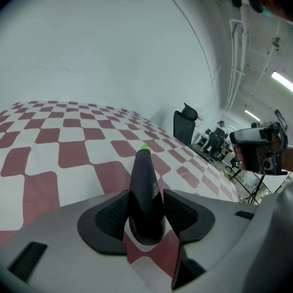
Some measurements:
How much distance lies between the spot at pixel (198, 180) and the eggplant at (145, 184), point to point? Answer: about 24.7 cm
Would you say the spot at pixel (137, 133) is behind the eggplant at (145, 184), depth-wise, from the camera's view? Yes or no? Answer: yes
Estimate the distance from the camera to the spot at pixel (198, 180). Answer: about 26.5 cm
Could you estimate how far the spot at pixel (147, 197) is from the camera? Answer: about 10.1 cm
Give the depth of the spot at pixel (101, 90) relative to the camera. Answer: about 54.2 cm
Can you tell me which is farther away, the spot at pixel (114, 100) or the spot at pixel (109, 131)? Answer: the spot at pixel (114, 100)
